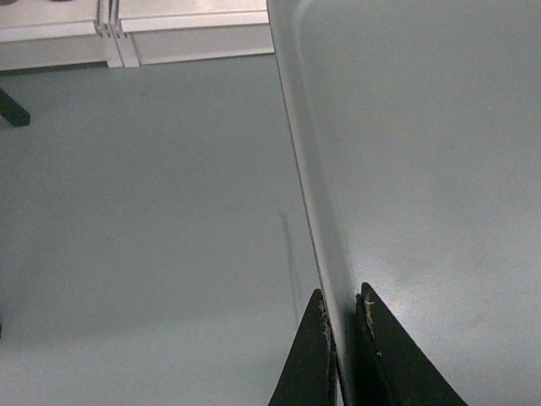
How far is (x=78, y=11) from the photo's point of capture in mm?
1148

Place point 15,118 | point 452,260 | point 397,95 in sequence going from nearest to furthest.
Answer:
point 452,260
point 397,95
point 15,118

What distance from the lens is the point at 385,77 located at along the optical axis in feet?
0.44

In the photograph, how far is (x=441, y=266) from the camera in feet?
0.34

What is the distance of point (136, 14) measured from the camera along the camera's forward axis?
1.15m

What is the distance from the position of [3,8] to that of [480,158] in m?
1.35

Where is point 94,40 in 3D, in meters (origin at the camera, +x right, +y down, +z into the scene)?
(-0.462, -0.429, 1.200)

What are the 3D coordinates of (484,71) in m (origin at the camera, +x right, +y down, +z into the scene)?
(0.067, -0.041, 0.134)

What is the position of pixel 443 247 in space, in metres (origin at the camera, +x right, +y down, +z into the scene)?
(0.042, 0.011, 0.107)

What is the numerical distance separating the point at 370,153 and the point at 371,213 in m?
0.02

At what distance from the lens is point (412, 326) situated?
0.322 feet

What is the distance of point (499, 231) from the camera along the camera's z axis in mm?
108

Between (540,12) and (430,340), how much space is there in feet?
0.40

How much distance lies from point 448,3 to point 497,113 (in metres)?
0.05

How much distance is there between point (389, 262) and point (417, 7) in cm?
9.3

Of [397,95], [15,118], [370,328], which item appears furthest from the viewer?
[15,118]

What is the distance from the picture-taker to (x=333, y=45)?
5.49 inches

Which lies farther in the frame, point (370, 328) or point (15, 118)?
point (15, 118)

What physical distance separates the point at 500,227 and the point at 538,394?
3.9 centimetres

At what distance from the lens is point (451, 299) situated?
101mm

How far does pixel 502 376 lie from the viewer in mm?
93

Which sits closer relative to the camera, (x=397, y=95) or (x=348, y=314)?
(x=348, y=314)

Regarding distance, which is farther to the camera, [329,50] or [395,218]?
[329,50]
